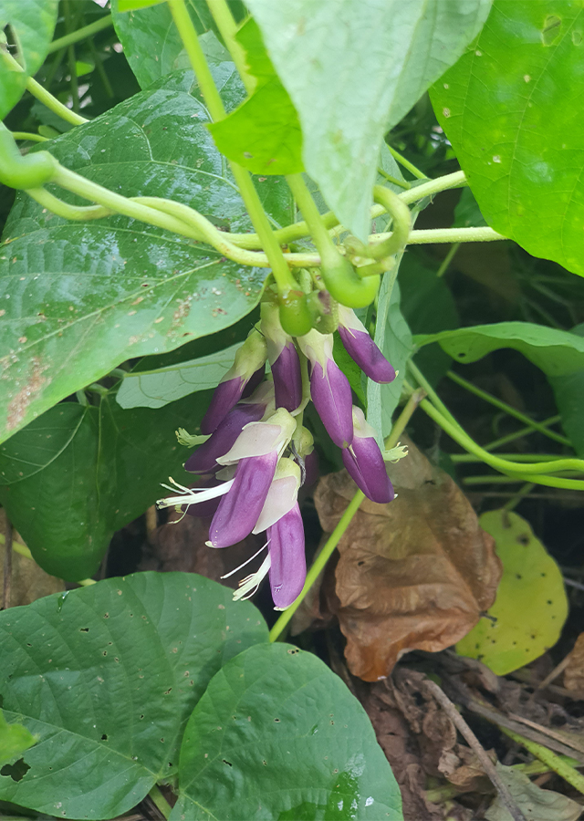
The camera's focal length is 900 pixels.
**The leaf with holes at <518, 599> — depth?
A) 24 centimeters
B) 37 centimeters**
B

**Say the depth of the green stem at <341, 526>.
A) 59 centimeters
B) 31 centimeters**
B

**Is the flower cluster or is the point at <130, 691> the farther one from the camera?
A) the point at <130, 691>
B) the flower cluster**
A

